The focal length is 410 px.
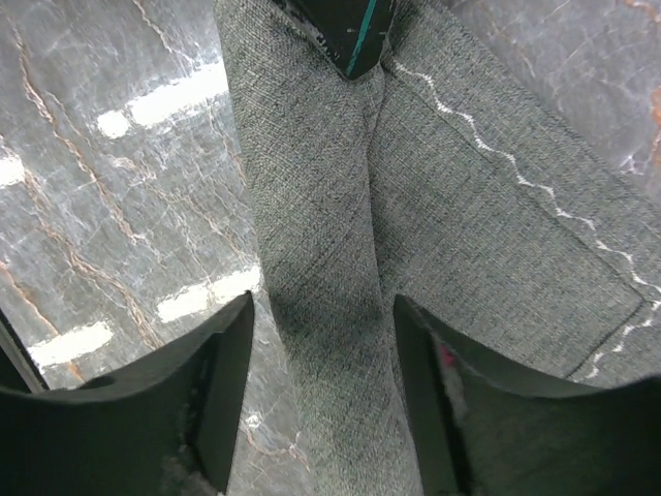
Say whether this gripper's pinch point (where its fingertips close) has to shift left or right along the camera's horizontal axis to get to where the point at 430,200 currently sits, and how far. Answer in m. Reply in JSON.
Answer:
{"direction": "right", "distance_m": 0.045}

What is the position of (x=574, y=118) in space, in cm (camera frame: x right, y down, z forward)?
(9.8, -5.2, 16.0)

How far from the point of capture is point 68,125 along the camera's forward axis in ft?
0.54

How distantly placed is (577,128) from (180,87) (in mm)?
160

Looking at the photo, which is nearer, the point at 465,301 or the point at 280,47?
the point at 280,47

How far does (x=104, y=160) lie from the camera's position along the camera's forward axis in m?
0.17

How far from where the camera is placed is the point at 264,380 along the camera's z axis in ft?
0.64

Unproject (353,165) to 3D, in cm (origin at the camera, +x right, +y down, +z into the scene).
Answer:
(0.9, -3.0, 14.4)

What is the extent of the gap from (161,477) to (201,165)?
0.13 metres

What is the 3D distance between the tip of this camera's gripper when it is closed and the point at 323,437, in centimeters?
4.9

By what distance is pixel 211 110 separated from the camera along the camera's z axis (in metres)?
0.16

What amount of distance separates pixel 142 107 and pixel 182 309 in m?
0.09

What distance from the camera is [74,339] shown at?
0.624ft

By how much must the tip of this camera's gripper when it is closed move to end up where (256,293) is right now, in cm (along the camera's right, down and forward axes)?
(-3.0, -0.1, 3.3)

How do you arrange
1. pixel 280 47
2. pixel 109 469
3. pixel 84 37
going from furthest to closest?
1. pixel 84 37
2. pixel 280 47
3. pixel 109 469

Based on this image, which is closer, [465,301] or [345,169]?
[345,169]

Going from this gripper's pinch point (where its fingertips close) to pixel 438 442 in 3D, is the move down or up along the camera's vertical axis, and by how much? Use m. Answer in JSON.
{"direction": "down", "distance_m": 0.024}

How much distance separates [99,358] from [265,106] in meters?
0.15

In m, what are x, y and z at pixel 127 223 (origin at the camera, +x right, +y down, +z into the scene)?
(-0.088, -0.011, 0.175)

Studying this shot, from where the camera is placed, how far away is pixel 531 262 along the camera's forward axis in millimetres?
175

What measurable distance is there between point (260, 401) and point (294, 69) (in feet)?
0.49

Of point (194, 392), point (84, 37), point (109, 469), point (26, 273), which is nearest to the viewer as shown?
point (109, 469)

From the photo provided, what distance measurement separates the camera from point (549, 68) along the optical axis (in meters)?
0.15

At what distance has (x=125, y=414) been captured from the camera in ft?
0.18

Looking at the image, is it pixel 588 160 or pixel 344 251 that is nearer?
pixel 344 251

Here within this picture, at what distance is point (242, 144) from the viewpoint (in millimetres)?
141
